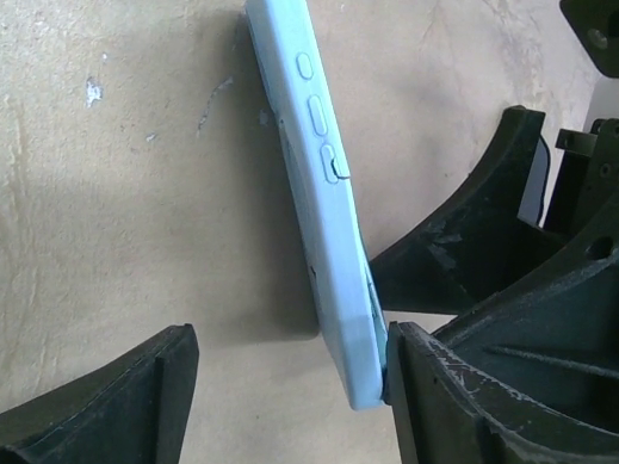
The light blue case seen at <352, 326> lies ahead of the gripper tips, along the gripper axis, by 0.009 metres.
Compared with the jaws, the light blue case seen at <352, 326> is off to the right.
